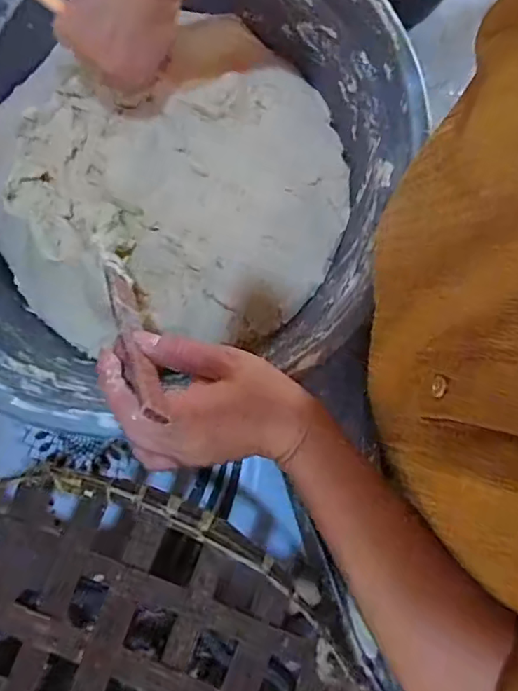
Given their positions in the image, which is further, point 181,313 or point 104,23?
point 181,313

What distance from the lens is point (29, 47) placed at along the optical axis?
1.511 feet

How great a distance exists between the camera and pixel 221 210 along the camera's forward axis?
0.454 meters

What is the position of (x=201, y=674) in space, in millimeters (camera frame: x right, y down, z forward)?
(-33, 178, 333)

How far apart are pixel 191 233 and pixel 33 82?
210mm

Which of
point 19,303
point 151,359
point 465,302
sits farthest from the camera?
point 19,303

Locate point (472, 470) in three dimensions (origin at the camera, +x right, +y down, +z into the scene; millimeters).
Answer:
(95, 53, 253)

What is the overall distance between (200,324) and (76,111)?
229 millimetres

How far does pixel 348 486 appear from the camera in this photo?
1.043 ft

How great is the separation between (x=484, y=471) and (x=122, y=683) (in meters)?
0.234

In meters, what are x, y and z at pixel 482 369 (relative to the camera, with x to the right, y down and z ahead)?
(0.103, 0.009, 0.256)

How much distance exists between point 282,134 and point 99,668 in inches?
16.06

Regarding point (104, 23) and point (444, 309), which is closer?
point (444, 309)

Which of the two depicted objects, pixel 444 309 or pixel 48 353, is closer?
pixel 444 309

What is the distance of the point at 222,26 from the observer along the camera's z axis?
1.505ft

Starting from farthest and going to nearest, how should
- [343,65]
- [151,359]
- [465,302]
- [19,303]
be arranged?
[19,303]
[343,65]
[151,359]
[465,302]

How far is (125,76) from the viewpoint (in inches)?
14.57

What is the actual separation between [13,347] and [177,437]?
189 mm

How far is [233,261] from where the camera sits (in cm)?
45.6

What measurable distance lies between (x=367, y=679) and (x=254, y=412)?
154mm

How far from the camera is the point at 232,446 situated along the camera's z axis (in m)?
0.329

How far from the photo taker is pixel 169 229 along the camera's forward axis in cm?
45.6

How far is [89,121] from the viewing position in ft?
1.532
